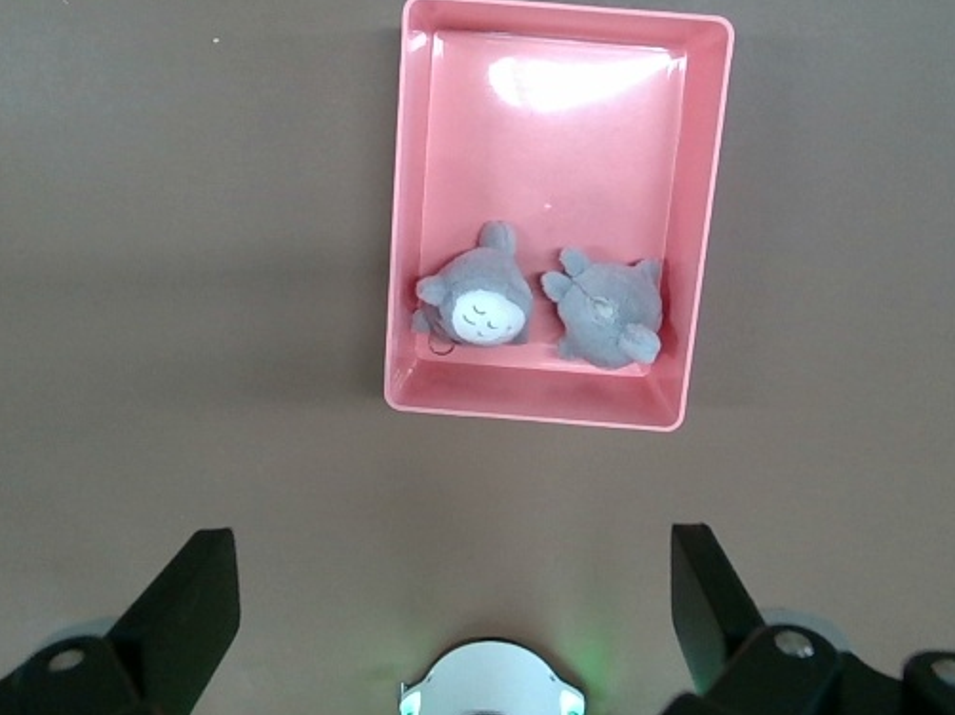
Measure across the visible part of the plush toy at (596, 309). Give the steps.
Real span ≈ 8.6 cm
Opposite edges: (558, 309), (661, 309)
Apparent span = 661 − 558 = 103 px
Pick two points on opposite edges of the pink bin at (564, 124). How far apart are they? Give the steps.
Real span ≈ 32.5 cm
Opposite edges: (537, 419), (570, 6)
Apparent span = √((570 − 537)² + (419 − 6)²) = 414 px
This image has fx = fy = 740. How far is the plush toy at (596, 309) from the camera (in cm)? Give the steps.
Distance from the camera = focal length × real span / apparent span = 740 × 8.6 / 103 = 61.8 cm
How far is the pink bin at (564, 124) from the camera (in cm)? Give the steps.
Distance from the camera = focal length × real span / apparent span = 740 × 32.5 / 414 = 58.1 cm
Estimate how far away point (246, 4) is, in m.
0.629
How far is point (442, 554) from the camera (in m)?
0.727
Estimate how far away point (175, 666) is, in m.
0.121
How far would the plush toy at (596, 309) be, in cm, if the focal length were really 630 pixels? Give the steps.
Distance from the camera = focal length × real span / apparent span = 630 × 8.6 / 103 = 52.6 cm
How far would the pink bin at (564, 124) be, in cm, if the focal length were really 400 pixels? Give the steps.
Distance from the camera = focal length × real span / apparent span = 400 × 32.5 / 414 = 31.4 cm
